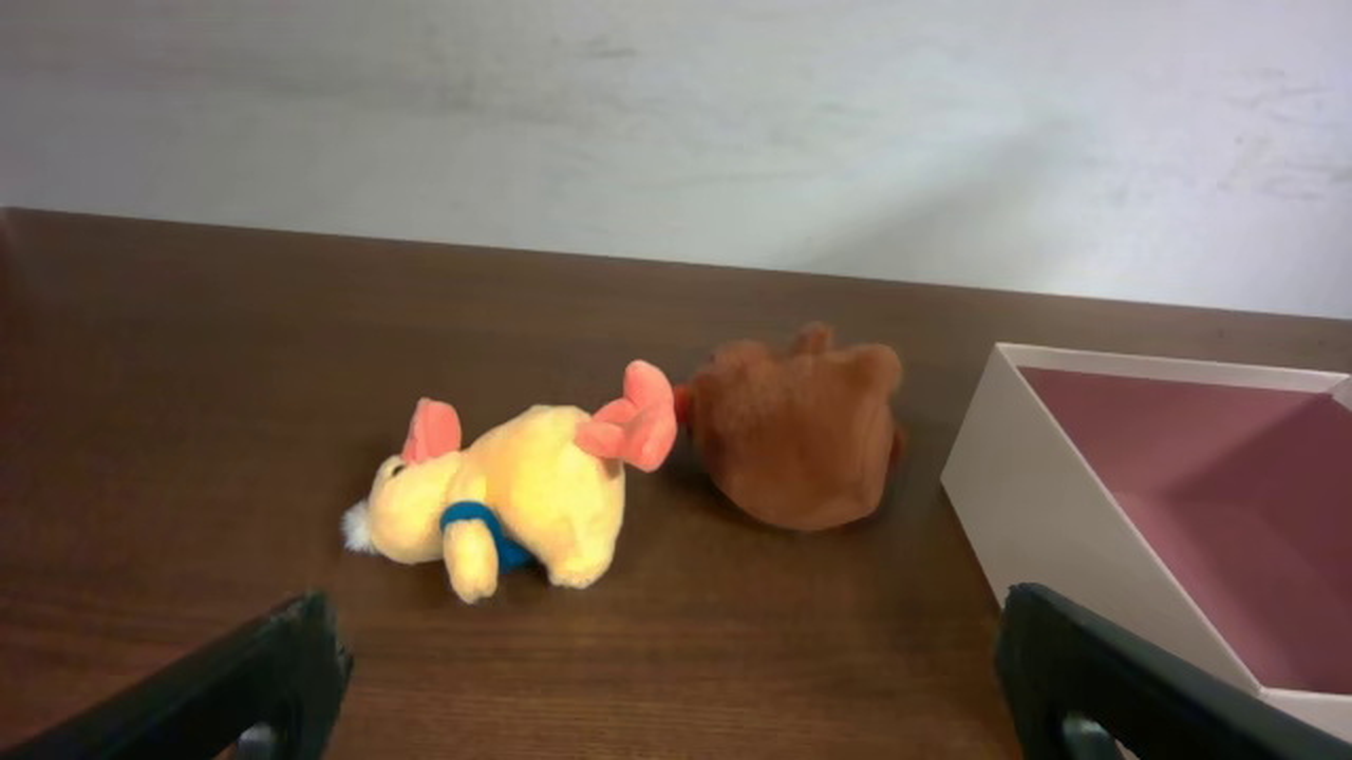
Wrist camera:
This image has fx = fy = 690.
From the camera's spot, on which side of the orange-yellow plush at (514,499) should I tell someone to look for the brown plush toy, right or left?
Right.
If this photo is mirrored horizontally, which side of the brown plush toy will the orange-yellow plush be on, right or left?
Right.
